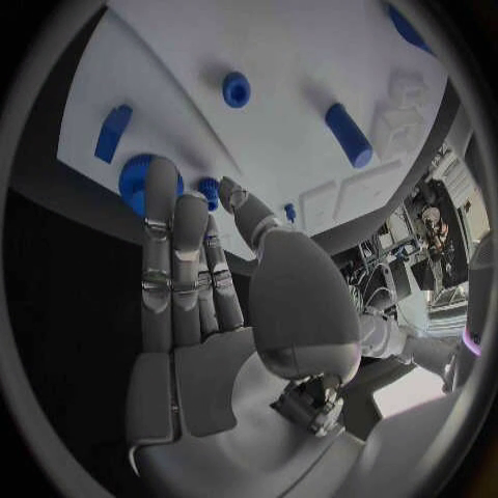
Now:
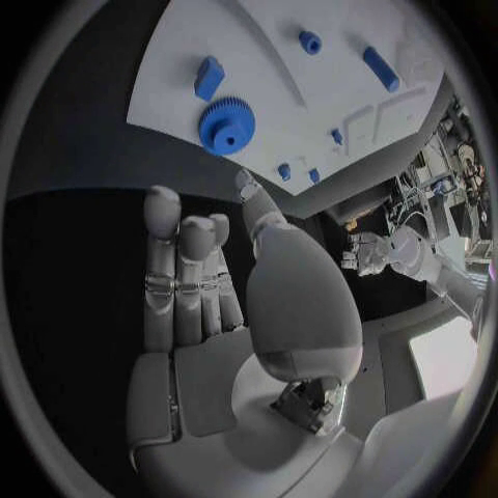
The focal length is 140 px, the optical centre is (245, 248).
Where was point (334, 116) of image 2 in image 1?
[286, 190]
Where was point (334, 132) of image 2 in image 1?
[287, 207]
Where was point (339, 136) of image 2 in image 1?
[293, 212]
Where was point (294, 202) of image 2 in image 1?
[246, 267]
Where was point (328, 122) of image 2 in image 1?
[279, 196]
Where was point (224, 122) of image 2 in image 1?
[136, 186]
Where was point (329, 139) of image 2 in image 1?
[280, 214]
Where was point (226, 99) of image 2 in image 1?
[144, 156]
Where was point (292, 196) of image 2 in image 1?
[243, 262]
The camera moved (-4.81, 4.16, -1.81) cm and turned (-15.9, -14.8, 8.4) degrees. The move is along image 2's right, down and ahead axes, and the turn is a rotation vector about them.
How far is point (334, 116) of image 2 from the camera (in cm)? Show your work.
In image 1: (286, 190)
Lens distortion: too large to triangulate
Depth ≈ 13.6 cm
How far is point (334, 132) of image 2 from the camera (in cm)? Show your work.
In image 1: (287, 207)
Lens distortion: too large to triangulate
Depth ≈ 15.9 cm
